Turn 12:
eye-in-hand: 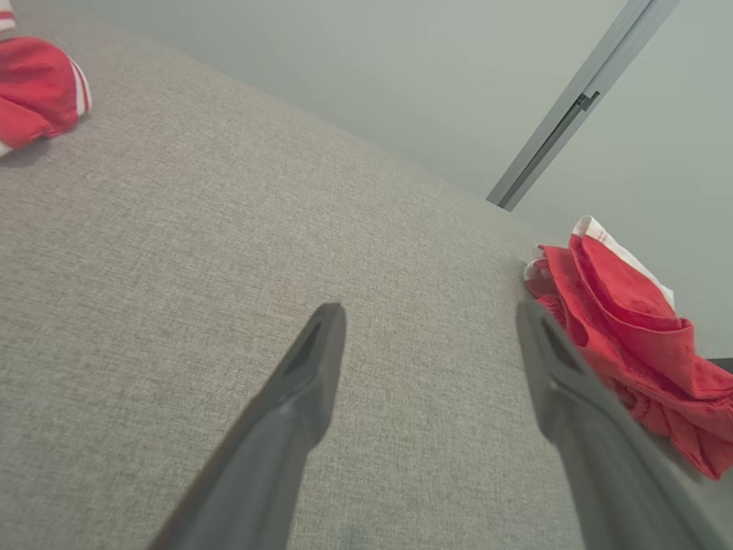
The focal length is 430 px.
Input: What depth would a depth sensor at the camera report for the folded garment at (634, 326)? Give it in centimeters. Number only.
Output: 26.3
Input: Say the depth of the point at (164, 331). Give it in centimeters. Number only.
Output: 19.0
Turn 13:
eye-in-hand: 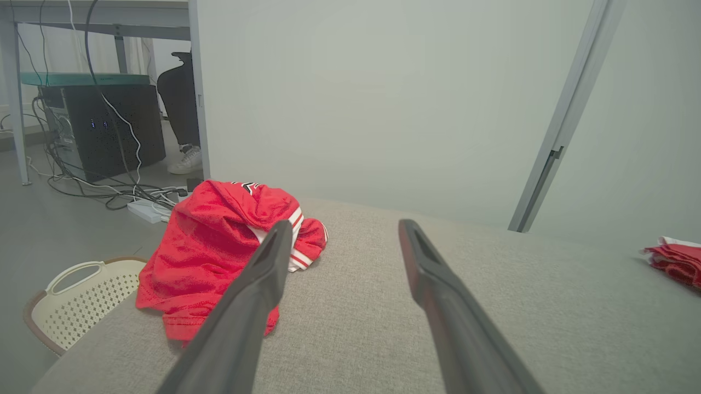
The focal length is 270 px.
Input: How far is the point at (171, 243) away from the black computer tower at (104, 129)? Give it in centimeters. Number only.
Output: 159.5
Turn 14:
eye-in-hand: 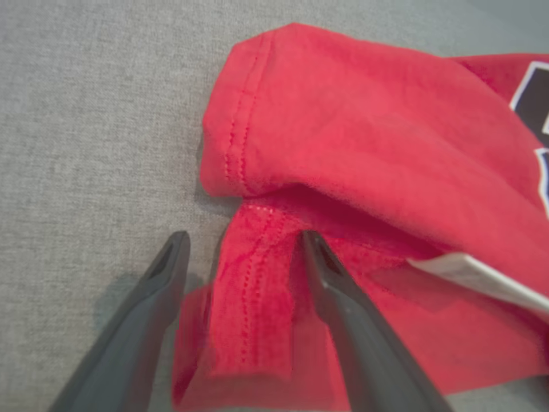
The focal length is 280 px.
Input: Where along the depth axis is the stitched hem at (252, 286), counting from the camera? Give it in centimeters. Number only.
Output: 10.2
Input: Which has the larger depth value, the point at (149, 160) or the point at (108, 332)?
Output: point at (149, 160)
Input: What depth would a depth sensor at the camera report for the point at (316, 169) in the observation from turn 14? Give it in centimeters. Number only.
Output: 9.0
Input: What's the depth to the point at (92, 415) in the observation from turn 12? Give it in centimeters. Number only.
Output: 15.9
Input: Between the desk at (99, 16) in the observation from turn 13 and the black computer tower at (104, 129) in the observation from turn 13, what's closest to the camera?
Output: desk
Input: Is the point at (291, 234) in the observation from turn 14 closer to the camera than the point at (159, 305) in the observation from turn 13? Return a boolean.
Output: True
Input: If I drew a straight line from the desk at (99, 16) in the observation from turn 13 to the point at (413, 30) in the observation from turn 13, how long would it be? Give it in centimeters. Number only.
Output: 97.4
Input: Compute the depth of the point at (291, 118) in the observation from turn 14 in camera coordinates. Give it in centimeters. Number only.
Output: 10.3
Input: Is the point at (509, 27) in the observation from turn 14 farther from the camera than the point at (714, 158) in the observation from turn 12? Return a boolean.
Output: False
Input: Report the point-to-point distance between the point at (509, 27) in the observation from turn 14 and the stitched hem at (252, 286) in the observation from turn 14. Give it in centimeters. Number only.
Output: 37.9
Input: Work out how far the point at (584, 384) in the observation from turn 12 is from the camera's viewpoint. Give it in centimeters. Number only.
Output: 7.2
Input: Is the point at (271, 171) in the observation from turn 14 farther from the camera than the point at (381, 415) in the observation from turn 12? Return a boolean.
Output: False
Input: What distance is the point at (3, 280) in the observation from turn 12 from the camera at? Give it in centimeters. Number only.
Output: 18.0
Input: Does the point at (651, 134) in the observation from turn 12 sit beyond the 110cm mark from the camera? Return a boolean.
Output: False
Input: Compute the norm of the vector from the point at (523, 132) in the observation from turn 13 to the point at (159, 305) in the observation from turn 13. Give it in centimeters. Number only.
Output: 81.8
